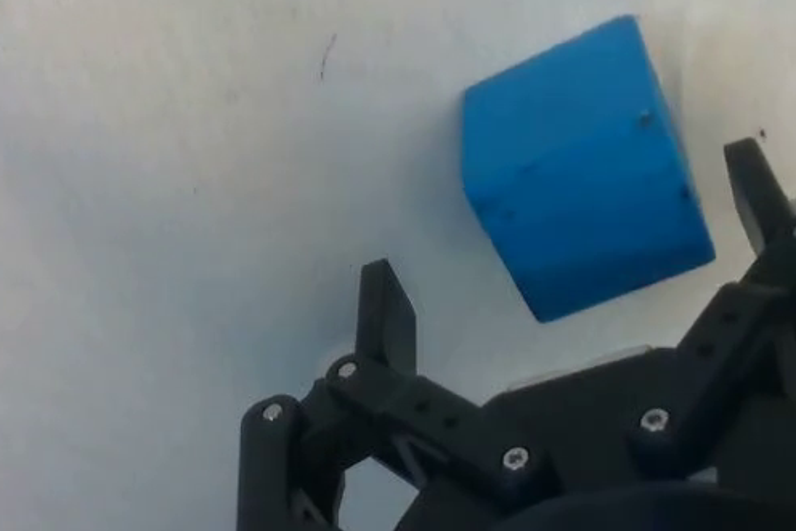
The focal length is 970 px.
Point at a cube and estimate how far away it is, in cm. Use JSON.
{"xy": [584, 169], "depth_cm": 23.0}
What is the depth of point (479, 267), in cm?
31.3
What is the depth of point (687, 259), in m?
0.244
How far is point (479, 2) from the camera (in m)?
0.256
